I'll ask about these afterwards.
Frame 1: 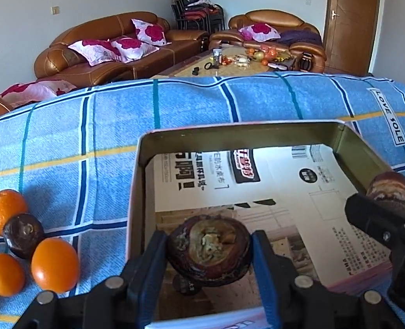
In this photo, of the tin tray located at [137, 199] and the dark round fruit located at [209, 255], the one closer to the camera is the dark round fruit.
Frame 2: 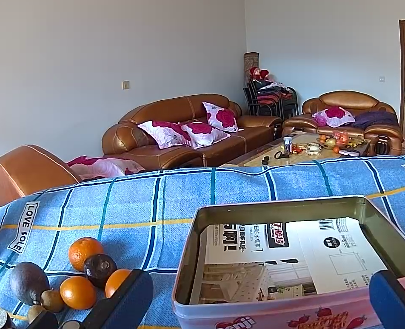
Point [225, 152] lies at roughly 248.3 cm from the camera.
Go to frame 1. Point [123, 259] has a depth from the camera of 15.6 cm.
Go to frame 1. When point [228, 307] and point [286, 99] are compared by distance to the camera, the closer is point [228, 307].
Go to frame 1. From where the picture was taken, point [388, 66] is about 260.8 cm away.
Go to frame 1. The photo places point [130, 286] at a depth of 7.1 cm.
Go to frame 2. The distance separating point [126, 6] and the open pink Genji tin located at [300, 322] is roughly 318.8 cm.
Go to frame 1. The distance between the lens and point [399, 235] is 7.4 cm.
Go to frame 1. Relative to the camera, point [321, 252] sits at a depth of 15.1 cm.
